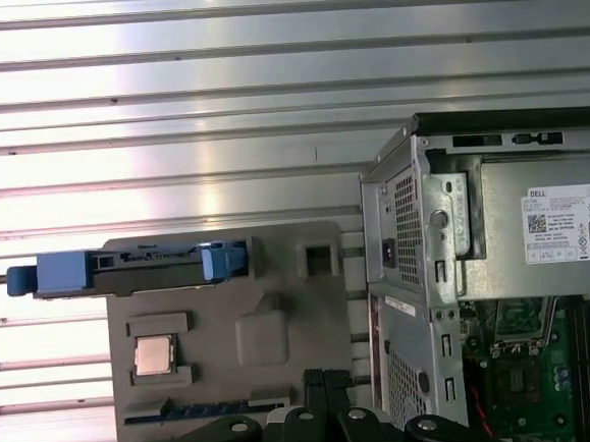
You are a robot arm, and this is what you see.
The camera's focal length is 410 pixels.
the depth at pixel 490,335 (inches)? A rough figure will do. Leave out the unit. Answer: 14
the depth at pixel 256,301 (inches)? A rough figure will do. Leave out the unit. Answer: 14
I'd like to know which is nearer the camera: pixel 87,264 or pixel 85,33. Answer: pixel 87,264
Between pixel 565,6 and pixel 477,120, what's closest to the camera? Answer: pixel 477,120
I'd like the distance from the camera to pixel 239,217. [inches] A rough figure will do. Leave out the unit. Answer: 15
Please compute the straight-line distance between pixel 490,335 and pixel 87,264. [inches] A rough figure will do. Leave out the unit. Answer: 13
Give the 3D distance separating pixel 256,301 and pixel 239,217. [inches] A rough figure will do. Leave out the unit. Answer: 3
